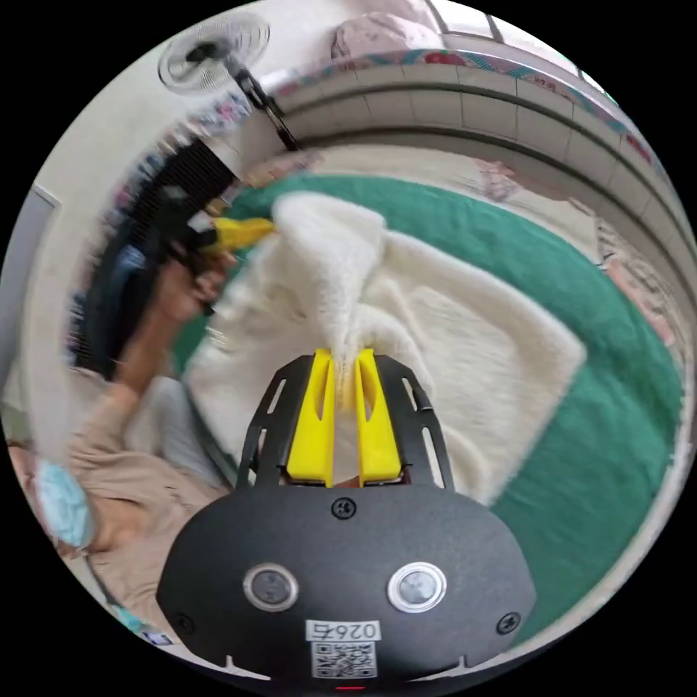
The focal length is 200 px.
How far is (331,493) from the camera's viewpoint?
0.048m

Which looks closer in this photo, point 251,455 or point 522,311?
point 251,455

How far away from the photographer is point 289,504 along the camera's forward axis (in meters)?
0.045

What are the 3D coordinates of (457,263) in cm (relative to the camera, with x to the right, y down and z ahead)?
(13.0, -11.0, 21.9)

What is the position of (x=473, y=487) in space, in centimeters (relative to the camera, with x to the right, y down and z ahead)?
(13.4, 14.9, 17.5)

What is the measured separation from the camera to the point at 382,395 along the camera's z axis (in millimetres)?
87

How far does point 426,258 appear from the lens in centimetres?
23.5

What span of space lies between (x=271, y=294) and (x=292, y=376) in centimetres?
28.0

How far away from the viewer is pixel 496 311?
0.652ft

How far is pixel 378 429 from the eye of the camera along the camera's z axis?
7.3 centimetres

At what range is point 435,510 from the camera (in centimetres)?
4.2

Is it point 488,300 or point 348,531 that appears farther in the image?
point 488,300

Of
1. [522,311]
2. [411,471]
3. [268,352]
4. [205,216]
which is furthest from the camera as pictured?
[205,216]

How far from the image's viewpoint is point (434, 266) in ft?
0.760

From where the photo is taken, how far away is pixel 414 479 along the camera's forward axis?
5.7cm

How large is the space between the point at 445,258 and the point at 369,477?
0.838ft

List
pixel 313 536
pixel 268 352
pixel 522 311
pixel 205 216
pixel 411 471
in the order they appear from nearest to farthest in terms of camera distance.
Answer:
pixel 313 536 → pixel 411 471 → pixel 522 311 → pixel 268 352 → pixel 205 216

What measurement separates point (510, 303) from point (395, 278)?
5.86 inches

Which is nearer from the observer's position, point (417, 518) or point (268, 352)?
point (417, 518)

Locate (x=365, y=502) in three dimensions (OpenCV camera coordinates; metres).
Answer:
(0.003, 0.039, 0.045)

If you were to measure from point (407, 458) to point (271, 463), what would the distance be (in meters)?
0.046

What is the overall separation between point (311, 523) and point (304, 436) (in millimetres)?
33
